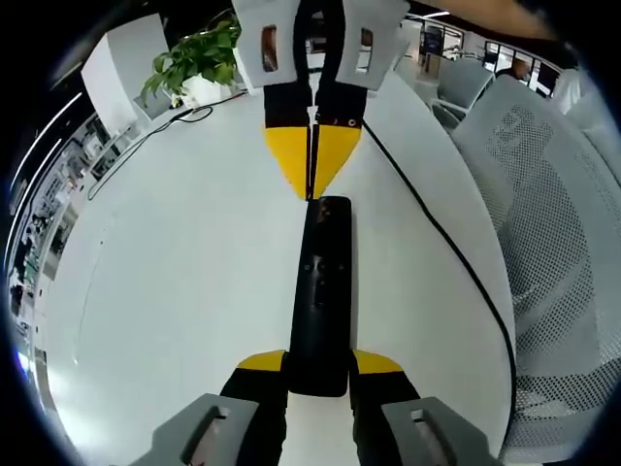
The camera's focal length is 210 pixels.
<question>How far from the camera would you say the point at (220, 379) is?
(1) 85 mm (2) 120 mm</question>
<answer>2</answer>
<question>Determine whether the point at (242, 236) is positioned at a distance of less than 100 mm from the camera.
(1) Yes (2) No</question>
<answer>2</answer>
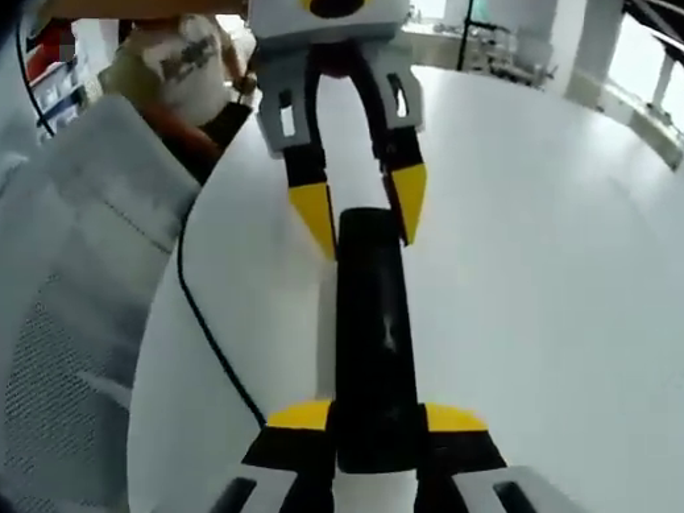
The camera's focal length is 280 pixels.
<question>How far from the camera would you say the point at (512, 352) is?
(1) 273 mm (2) 142 mm (3) 39 mm (4) 74 mm</question>
<answer>2</answer>
<question>Determine whether the point at (512, 385) is positioned at a distance of less than 54 mm from the camera.
(1) No (2) Yes</question>
<answer>1</answer>
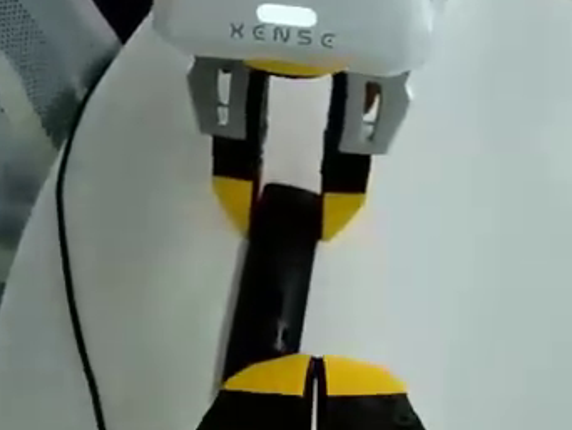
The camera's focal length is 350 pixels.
<question>How far from the camera would you say the point at (335, 133) is?
(1) 149 mm (2) 365 mm (3) 234 mm (4) 96 mm</question>
<answer>1</answer>
<question>Determine whether the point at (224, 407) is positioned at a distance of less than 100 mm from the camera.
(1) Yes (2) No</question>
<answer>1</answer>
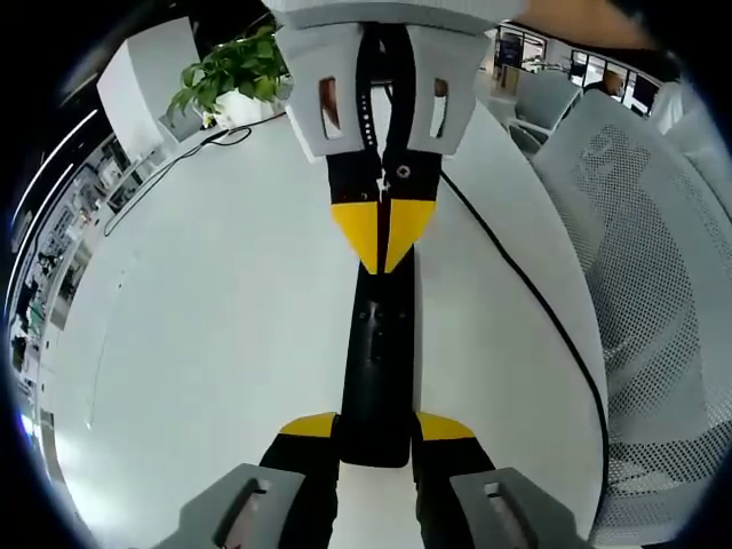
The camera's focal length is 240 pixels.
<question>How far from the camera would you say the point at (432, 251) is?
(1) 182 mm (2) 76 mm (3) 117 mm (4) 49 mm</question>
<answer>1</answer>
<question>Determine whether the point at (341, 233) is positioned at a distance of less than 380 mm from the camera.
(1) No (2) Yes</question>
<answer>2</answer>
